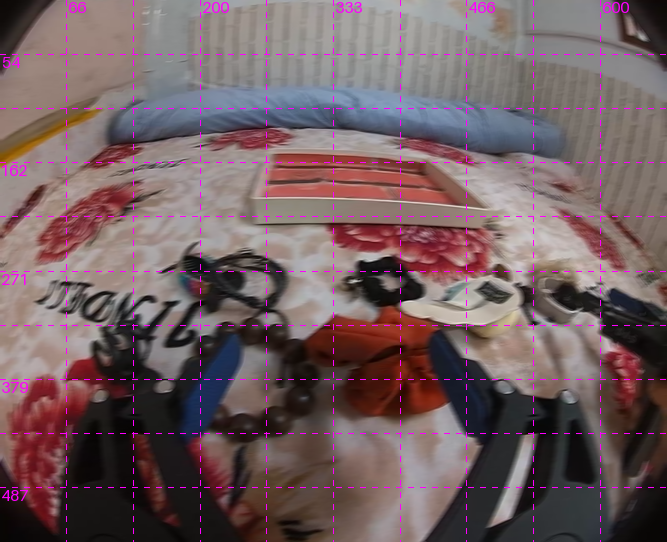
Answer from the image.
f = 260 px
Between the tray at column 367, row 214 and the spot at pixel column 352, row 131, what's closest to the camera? tray at column 367, row 214
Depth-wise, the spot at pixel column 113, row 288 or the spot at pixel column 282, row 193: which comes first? spot at pixel column 113, row 288
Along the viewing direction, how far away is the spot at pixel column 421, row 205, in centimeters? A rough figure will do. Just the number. 31
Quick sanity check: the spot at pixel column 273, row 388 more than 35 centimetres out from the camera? no
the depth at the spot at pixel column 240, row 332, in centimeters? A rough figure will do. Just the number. 18
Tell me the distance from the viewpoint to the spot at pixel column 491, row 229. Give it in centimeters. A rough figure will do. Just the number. 36
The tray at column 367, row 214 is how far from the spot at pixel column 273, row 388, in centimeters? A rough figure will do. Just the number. 23
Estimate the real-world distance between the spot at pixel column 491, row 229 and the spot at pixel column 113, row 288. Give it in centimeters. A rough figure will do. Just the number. 53
